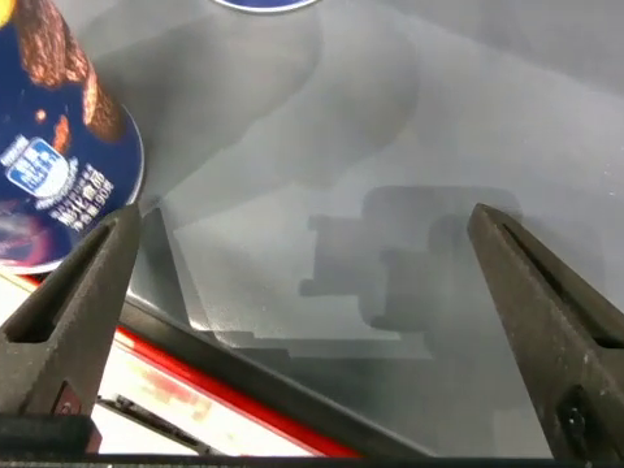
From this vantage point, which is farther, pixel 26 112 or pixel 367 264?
pixel 367 264

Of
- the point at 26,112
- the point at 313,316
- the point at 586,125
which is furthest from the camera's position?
the point at 586,125

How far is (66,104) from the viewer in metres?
0.10

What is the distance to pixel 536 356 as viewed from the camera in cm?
9.6

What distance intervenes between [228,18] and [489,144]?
0.352ft

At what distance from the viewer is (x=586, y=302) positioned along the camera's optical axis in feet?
0.30

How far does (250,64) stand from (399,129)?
5.9 centimetres

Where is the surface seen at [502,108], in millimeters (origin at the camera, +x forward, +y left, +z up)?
(161, -68, 45)

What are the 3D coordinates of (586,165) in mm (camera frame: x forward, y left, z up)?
(157, -94, 23)

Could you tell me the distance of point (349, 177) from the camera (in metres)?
0.14

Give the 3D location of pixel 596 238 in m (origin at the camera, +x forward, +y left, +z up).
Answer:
(0.148, -0.092, -0.002)

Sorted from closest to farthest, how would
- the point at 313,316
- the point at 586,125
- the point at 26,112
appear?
1. the point at 26,112
2. the point at 313,316
3. the point at 586,125

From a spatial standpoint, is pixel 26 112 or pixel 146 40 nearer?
pixel 26 112

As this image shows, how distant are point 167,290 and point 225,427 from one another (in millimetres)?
43

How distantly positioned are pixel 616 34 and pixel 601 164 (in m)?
0.06

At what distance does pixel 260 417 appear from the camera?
0.384ft

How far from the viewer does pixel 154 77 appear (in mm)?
150

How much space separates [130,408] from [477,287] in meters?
0.12

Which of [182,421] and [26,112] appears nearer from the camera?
[26,112]

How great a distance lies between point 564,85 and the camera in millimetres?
167

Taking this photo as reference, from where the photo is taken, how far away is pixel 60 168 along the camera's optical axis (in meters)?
0.10

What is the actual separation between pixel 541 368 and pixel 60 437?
3.61 inches

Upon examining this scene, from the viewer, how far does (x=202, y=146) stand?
0.14m
